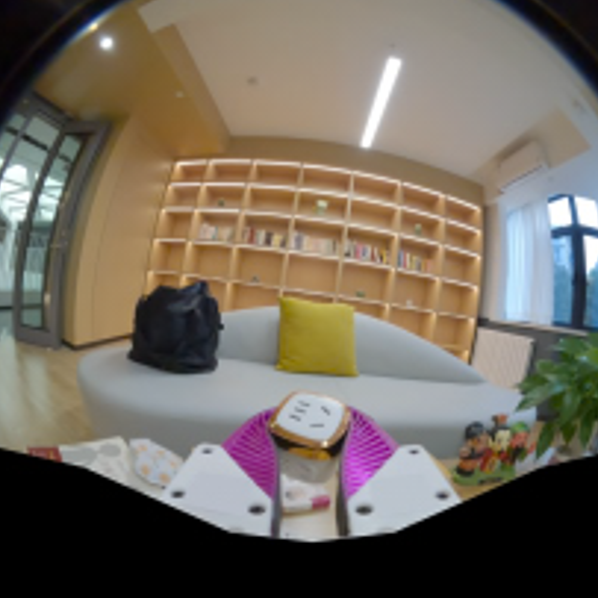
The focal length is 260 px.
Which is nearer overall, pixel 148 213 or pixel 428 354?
pixel 428 354

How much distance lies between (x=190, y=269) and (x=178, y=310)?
6.822 feet

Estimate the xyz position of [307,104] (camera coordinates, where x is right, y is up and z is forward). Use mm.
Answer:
(53, 1813, 1883)

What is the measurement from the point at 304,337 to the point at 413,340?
0.653 metres

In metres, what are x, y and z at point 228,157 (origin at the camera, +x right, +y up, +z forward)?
(-0.806, 1.584, 2.497)

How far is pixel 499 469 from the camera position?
0.993 ft

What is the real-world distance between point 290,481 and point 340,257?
247.0cm

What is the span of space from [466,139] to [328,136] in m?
1.492

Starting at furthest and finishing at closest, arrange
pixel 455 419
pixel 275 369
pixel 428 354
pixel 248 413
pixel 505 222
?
1. pixel 505 222
2. pixel 428 354
3. pixel 275 369
4. pixel 455 419
5. pixel 248 413

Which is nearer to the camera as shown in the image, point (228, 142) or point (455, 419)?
point (455, 419)

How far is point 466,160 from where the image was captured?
6.929 ft

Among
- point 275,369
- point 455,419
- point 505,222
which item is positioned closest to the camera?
point 455,419

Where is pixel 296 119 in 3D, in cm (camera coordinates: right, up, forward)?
(-5.6, 182.1, 214.0)

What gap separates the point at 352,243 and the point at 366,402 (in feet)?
6.994

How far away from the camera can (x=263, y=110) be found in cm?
201.6

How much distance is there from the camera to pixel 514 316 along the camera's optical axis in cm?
226.6

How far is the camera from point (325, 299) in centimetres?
274.5

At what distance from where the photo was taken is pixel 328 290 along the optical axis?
277.4 cm

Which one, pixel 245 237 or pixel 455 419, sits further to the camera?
pixel 245 237

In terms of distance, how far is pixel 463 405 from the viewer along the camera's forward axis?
0.868 m

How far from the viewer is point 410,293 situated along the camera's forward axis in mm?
2794

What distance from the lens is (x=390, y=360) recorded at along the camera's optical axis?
4.261 feet

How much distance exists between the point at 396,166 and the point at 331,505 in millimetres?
3021
